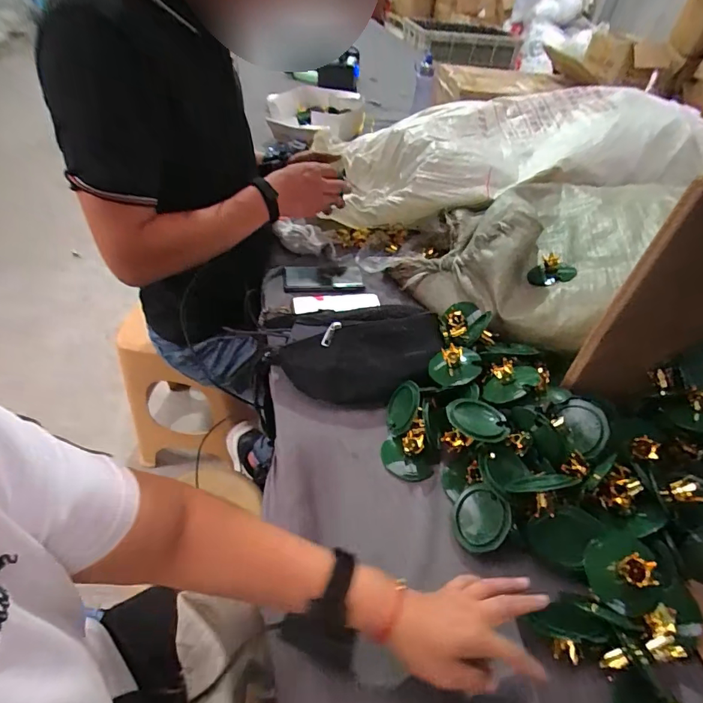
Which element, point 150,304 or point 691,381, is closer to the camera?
point 691,381

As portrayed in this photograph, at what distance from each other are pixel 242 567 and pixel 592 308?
638mm

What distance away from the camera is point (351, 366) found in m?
0.654

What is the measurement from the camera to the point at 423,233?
0.998 m

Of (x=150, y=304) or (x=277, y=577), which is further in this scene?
(x=150, y=304)

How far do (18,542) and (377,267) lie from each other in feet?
2.498

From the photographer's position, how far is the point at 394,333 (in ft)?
2.237

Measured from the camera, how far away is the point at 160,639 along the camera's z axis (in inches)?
20.87

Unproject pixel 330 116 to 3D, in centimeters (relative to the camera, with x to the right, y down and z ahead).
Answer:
(-6.5, -73.9, 137.9)

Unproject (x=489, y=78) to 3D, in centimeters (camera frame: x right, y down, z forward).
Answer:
(48.2, -95.1, 152.9)

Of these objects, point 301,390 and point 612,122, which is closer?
point 301,390

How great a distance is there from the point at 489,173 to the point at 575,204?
0.644 ft

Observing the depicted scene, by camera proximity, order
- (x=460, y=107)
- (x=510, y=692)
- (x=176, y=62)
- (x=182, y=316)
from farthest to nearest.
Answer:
(x=460, y=107) > (x=182, y=316) > (x=176, y=62) > (x=510, y=692)

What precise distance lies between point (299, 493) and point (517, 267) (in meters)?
0.486

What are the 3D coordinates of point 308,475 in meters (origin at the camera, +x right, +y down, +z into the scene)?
(-0.057, 0.161, 0.571)

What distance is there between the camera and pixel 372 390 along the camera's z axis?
649 millimetres

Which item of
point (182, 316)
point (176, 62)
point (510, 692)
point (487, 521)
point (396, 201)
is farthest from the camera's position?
point (396, 201)

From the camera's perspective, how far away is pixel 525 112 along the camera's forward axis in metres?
1.137

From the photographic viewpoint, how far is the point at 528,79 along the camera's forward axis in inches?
60.81

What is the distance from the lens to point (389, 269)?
86.9 cm

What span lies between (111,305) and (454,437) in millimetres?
1809

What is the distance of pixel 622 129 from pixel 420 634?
1.124 metres

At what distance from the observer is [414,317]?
70.7 cm
